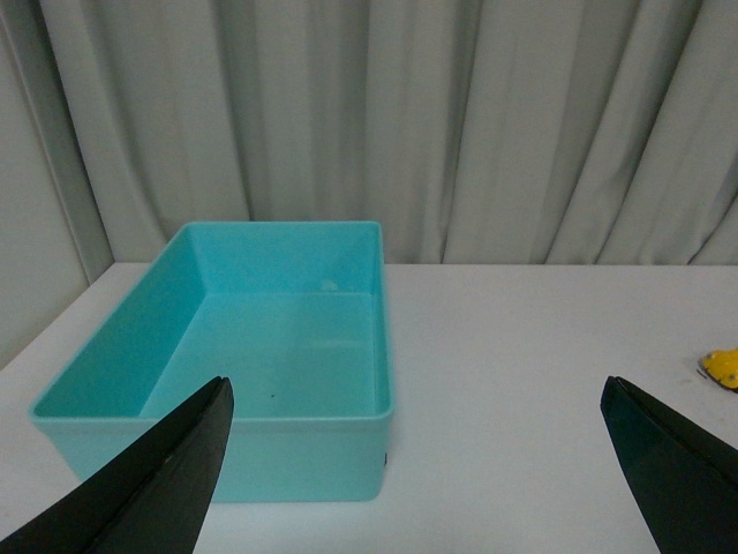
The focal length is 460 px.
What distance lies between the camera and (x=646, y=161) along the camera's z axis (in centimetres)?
58.2

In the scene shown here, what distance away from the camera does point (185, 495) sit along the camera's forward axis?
8.0cm

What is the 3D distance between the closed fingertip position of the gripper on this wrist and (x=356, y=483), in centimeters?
27.0

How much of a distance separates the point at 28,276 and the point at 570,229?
0.686 metres

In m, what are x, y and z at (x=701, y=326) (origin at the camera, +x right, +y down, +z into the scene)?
(0.419, 0.053, 0.573)

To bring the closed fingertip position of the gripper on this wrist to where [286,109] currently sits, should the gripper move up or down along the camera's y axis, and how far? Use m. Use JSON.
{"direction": "up", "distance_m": 0.228}

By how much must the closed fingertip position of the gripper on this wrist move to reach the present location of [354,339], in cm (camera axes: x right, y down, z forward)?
(-2.5, 4.2, 41.9)

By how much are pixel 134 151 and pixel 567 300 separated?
601mm

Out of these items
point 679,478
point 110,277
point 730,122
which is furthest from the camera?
point 110,277

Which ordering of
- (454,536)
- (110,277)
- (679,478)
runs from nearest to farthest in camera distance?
(679,478) < (454,536) < (110,277)

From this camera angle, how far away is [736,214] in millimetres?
637

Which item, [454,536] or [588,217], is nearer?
[454,536]

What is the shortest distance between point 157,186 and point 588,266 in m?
0.632

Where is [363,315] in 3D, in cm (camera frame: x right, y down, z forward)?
(-0.6, 3.9, 56.4)

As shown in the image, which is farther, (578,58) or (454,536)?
(578,58)

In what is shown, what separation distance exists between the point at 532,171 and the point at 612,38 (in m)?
0.167

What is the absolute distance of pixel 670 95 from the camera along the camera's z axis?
0.536 metres

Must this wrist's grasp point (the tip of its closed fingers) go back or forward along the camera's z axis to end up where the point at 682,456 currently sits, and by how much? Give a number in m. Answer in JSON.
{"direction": "back", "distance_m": 0.024}

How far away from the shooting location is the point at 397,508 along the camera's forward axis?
1.160 ft

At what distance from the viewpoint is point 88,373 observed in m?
0.354

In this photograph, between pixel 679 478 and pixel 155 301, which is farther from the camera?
pixel 155 301

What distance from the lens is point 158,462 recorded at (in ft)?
0.237

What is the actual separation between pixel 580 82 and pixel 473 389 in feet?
1.261

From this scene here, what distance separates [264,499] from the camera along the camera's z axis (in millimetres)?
352

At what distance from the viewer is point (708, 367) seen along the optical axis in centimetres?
48.5

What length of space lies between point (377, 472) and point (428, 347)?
0.212 metres

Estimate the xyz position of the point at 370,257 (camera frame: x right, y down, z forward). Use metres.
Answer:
(0.003, -0.032, 0.576)
